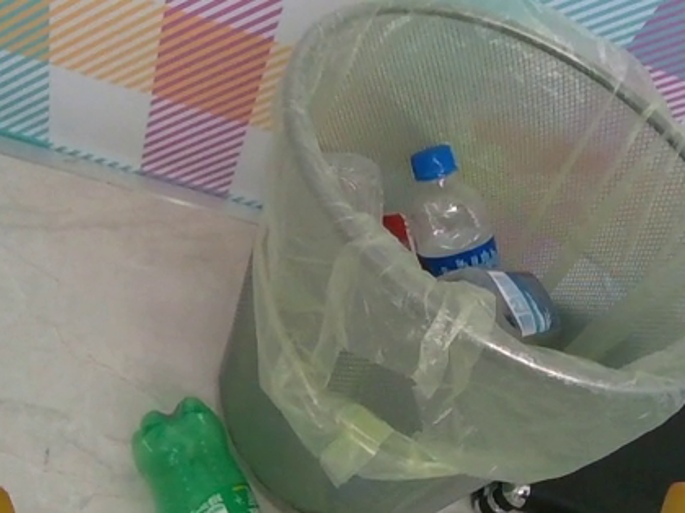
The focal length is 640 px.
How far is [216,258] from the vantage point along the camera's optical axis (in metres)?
0.57

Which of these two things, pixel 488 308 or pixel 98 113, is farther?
pixel 98 113

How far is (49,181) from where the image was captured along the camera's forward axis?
0.57 meters

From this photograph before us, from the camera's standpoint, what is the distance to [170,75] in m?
0.55

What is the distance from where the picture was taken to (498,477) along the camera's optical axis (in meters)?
0.29

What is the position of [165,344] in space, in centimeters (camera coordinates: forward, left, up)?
(50.5, 14.1, -7.0)

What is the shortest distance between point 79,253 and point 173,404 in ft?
0.52

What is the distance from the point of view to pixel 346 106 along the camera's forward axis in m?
0.40

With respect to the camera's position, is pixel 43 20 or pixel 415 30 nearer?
pixel 415 30

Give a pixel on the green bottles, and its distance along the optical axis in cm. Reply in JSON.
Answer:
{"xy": [203, 505], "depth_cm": 38.2}

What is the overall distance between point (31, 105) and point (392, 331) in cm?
48.0

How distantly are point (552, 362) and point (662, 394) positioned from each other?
51mm

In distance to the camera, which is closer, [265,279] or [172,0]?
[265,279]

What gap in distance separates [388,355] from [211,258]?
0.36 m

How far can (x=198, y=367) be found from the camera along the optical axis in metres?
0.50

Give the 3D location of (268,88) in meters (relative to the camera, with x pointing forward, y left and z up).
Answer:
(0.553, 0.064, 0.144)

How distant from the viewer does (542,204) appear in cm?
46.4

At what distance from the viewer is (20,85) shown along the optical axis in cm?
56.1
